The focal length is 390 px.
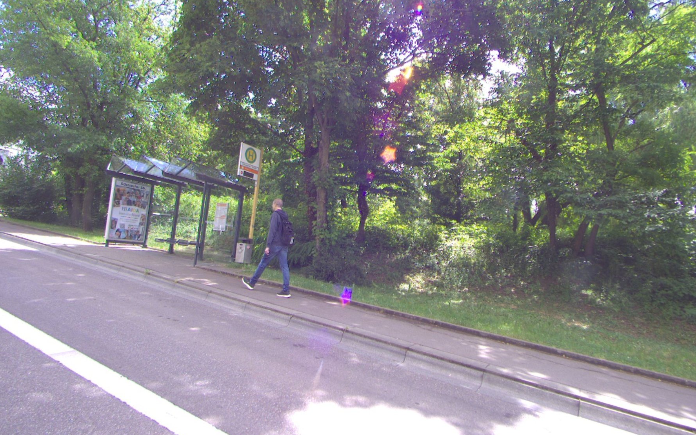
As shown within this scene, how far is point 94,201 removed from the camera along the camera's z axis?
21.7 metres

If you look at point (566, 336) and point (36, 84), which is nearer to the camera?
point (566, 336)

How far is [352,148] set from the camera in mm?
14598

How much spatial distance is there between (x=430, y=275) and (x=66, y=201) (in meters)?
20.6

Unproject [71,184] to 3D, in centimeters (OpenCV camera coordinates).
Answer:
(-1486, -167, 2112)

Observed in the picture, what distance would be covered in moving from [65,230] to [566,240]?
20.1 meters

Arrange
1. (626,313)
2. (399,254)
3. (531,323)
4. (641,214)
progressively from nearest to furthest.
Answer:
(531,323)
(641,214)
(626,313)
(399,254)

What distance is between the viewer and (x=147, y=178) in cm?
1229

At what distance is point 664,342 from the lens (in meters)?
7.77

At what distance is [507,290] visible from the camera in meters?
11.0

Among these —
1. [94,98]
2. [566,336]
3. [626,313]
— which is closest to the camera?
[566,336]

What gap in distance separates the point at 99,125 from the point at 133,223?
762 cm

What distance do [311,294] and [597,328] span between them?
636 centimetres

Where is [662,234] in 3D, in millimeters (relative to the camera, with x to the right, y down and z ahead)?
(6899, 372, 8392)

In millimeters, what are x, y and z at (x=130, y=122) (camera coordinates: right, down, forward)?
(-11365, -4759, 20615)

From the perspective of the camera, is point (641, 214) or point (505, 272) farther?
point (505, 272)

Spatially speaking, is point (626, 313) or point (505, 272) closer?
point (626, 313)

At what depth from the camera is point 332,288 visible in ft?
29.6

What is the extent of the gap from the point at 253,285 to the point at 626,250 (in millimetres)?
11317

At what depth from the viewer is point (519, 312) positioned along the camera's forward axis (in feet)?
30.4

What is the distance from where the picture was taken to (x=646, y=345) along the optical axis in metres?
7.34

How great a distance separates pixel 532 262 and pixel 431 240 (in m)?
3.85

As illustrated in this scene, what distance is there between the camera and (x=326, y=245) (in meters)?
11.3
